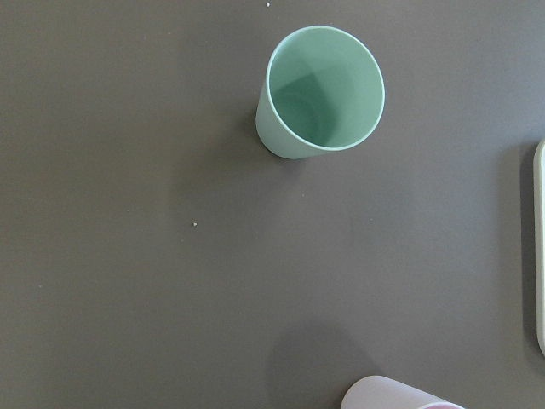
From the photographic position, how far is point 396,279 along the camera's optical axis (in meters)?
0.332

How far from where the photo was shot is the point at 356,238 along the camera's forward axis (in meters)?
0.326

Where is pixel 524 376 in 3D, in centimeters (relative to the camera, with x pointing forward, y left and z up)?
(35.4, -22.7, -15.2)

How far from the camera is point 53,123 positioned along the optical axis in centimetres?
27.8

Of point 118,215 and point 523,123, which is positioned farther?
point 523,123

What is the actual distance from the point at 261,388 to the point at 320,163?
18.0 cm

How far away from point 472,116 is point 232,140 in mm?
223

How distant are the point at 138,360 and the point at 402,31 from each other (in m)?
0.346

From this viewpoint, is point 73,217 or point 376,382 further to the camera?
point 376,382

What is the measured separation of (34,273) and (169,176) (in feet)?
0.364

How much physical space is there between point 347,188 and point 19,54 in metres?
0.262

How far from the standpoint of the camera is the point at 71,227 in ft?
0.904

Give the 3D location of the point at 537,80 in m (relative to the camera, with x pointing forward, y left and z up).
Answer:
(0.384, -0.258, 0.123)

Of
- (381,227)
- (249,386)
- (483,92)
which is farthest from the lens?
(483,92)

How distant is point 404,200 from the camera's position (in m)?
0.339

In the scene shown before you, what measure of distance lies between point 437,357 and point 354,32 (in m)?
0.286

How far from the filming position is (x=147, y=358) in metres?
0.280

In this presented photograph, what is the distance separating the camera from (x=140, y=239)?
0.286m

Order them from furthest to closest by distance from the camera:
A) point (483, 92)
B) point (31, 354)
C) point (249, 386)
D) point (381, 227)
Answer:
point (483, 92)
point (381, 227)
point (249, 386)
point (31, 354)

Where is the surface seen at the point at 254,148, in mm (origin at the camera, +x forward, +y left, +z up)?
(311, 15, 46)

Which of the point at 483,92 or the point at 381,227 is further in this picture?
the point at 483,92

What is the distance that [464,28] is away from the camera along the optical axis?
368mm

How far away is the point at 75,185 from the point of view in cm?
27.8
